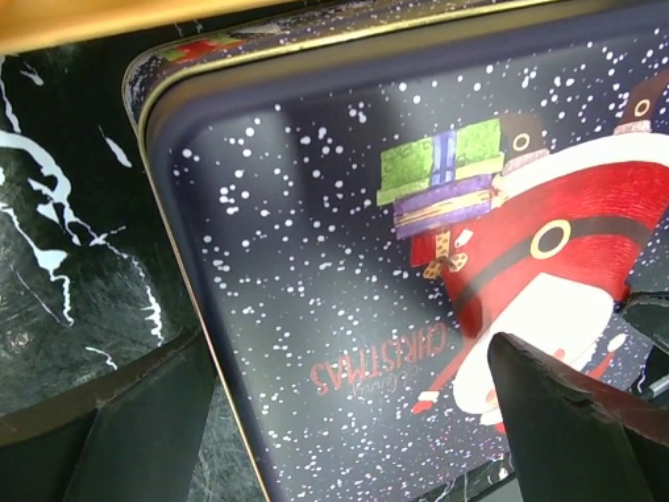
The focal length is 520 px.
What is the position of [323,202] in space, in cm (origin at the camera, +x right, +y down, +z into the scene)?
(-0.2, -1.0, 11.1)

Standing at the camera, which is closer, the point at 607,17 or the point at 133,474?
the point at 133,474

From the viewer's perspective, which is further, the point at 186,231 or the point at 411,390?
the point at 411,390

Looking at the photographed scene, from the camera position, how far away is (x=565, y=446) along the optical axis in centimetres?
9.3

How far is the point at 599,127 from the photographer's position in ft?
0.411

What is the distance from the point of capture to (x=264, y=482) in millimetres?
153

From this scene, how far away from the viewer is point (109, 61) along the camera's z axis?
0.148 metres

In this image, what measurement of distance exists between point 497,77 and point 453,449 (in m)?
0.130

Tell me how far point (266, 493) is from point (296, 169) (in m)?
0.107

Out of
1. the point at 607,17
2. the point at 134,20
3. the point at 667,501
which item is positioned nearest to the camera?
the point at 667,501

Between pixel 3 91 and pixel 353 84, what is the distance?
0.326 ft

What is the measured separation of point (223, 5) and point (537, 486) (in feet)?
0.481

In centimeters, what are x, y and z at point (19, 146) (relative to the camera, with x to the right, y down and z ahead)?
(-8.7, -2.9, 14.7)

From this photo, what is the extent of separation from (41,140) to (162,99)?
7.1cm

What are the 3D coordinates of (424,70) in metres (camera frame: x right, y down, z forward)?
(0.018, -0.036, 0.104)

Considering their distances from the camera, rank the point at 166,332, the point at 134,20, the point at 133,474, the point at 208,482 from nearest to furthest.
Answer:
the point at 133,474 → the point at 134,20 → the point at 166,332 → the point at 208,482

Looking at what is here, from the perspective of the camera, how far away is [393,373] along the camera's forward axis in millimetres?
145

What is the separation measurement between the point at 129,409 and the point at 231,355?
3.4 cm

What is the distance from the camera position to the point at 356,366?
139 millimetres

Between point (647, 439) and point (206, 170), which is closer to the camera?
point (647, 439)

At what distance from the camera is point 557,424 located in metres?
0.097

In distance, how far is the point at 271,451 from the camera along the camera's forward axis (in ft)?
0.468

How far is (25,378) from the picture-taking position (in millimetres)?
174
